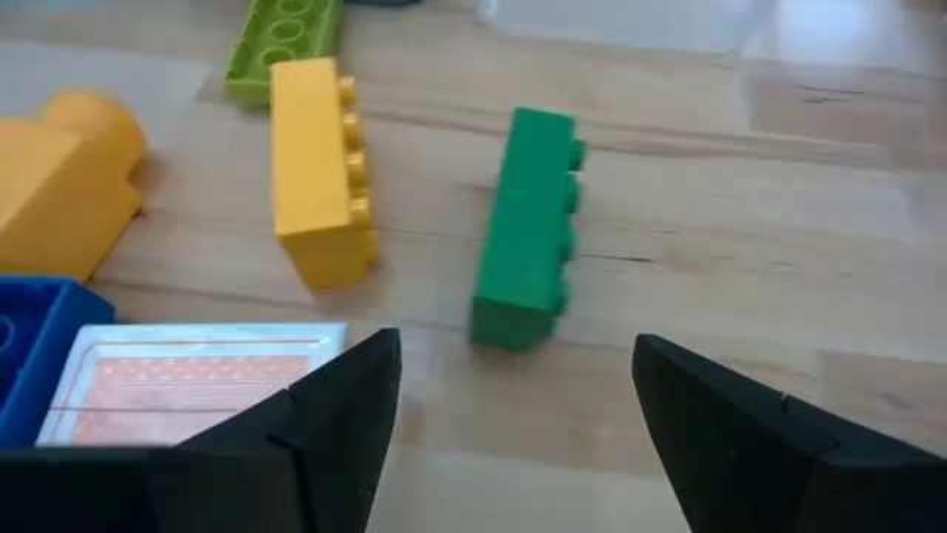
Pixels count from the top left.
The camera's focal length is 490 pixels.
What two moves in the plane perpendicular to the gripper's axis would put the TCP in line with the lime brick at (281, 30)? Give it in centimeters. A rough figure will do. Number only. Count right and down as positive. -9, -8
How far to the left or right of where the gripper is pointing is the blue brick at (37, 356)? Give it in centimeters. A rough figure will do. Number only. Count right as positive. -11
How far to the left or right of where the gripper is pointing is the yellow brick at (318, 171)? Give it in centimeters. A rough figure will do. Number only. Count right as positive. -5
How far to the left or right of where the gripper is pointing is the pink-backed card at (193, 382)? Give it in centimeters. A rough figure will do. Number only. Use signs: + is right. -8
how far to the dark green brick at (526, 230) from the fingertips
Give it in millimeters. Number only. 33
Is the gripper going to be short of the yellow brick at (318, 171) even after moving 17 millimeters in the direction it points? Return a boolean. true
